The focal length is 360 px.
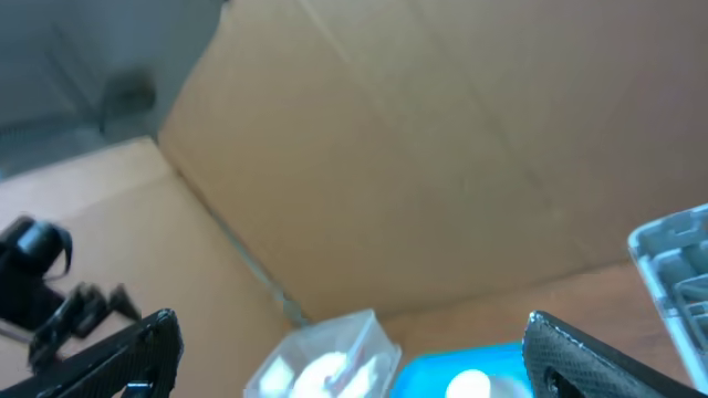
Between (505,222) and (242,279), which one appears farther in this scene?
(242,279)

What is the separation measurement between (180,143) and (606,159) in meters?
0.950

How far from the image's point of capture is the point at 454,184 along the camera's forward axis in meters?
0.632

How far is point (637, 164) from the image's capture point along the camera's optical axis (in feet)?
1.617

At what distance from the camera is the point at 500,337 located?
0.586 meters

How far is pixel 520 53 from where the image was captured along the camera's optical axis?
49.1 centimetres

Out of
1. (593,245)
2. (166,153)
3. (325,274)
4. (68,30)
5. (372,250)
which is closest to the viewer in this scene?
(593,245)

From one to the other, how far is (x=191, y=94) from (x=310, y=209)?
394 mm

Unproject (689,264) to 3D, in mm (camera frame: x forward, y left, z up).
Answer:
(423, -403, -80)

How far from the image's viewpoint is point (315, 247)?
2.935ft

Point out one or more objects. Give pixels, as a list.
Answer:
- clear tub (331, 343)

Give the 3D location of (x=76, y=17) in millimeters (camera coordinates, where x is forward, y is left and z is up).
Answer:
(2238, 1725, 1137)

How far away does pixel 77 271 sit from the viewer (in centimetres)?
84.4

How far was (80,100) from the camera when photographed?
7.900ft

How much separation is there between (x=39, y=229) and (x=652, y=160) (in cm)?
84.2

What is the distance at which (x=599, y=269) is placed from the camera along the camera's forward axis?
0.574m

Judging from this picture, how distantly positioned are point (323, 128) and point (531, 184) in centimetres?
38.6

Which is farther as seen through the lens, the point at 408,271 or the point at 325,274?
the point at 325,274
